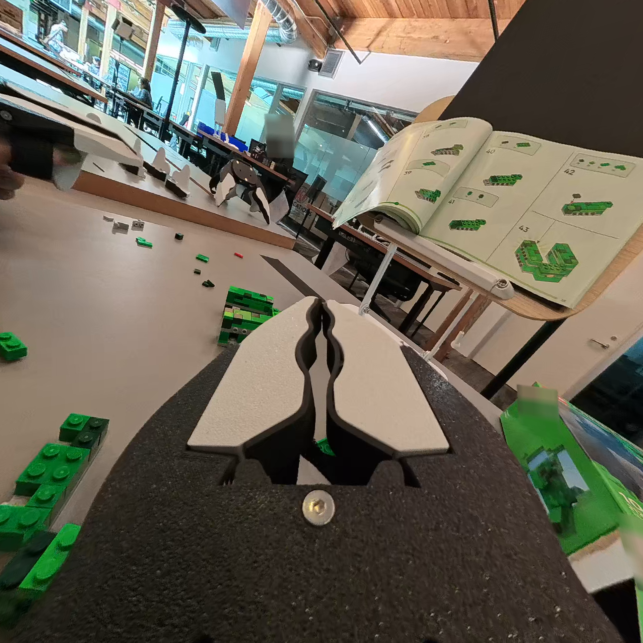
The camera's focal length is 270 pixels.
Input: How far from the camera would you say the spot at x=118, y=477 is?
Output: About 5.7 centimeters.
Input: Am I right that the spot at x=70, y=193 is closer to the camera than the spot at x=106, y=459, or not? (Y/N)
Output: N.
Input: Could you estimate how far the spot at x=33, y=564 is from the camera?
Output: About 8.5 centimeters.
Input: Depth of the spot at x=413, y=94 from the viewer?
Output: About 386.4 centimeters.
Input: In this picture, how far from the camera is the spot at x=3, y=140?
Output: About 20.3 centimeters.
